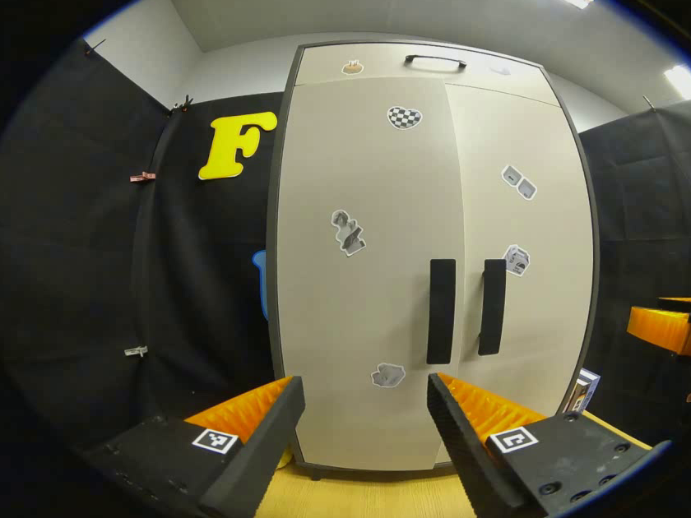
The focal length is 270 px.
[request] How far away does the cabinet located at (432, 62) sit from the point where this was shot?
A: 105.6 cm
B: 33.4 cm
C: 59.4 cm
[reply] B: 33.4 cm
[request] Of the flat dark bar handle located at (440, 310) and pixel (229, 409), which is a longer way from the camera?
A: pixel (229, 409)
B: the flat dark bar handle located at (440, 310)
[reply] B: the flat dark bar handle located at (440, 310)
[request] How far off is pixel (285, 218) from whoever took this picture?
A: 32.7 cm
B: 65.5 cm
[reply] A: 32.7 cm
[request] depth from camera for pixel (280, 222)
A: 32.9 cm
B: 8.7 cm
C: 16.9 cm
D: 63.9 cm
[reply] A: 32.9 cm
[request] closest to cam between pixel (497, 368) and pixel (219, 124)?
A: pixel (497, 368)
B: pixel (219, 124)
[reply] A: pixel (497, 368)
